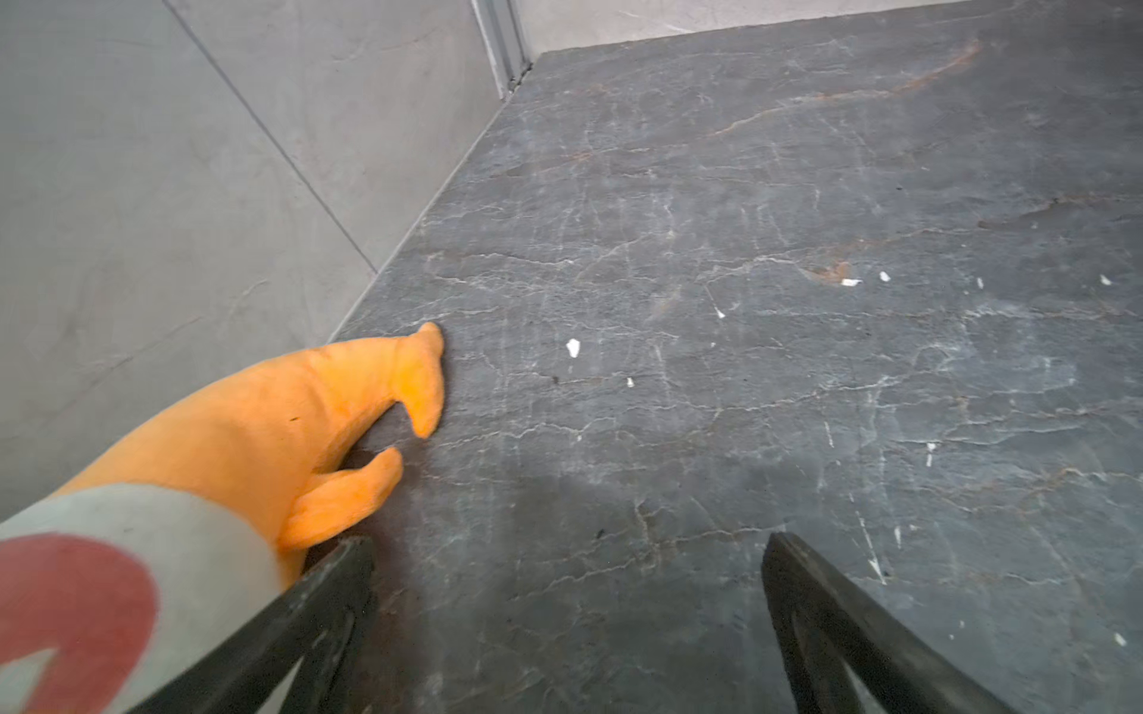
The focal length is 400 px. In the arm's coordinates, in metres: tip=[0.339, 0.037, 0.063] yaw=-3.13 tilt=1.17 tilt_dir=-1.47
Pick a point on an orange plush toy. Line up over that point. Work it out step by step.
Orange plush toy: at (259, 433)
Going straight down, the gripper lands at: (604, 604)
Gap right in the picture ≈ -0.110 m
Gap up in the picture ≈ 0.043 m
Picture right, in the arm's axes = (cos(yaw), sin(yaw)) = (cos(-3.13), sin(-3.13)) = (-1.000, -0.012)
Picture up, in the arm's axes = (-sin(yaw), cos(yaw)) = (0.012, -1.000)
Move = gap right × picture right + gap up × picture up = -0.110 × (-1.000, -0.012) + 0.043 × (0.012, -1.000) = (0.111, -0.042) m
Goal = tip + move = (0.339, 0.037) + (0.111, -0.042) = (0.450, -0.005) m
Length of the move = √(0.111² + (-0.042)²) = 0.119 m
Lined up already (within 0.02 m)? 0.119 ≥ 0.02, so no
